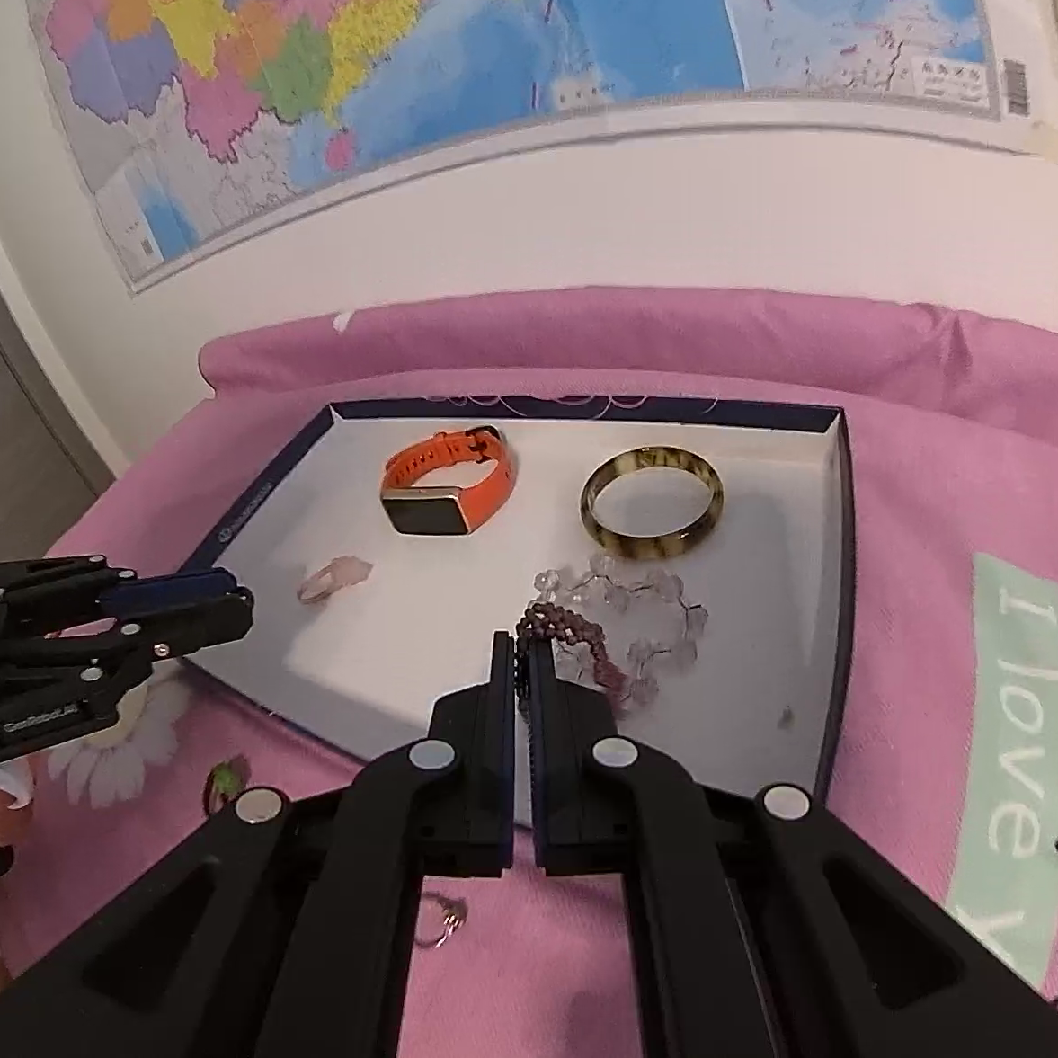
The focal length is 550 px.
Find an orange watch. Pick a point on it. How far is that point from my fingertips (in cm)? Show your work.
Where the fingertips would meet: pixel (521, 662), depth ≈ 12.9 cm
Orange watch: pixel (414, 508), depth ≈ 25.0 cm
Forward = object depth - fingertip depth = 25.0 - 12.9 = 12.1 cm
Right of the fingertips ≈ -4.8 cm
Down from the fingertips ≈ -3.8 cm
Straight-line distance = √(forward² + right² + down²) = √(12.1² + (-4.8)² + (-3.8)²) = 13.6 cm
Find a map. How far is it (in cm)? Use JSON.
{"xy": [350, 61], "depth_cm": 26.3}
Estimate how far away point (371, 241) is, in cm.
37.6
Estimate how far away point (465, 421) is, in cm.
29.8
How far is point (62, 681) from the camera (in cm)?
11.8
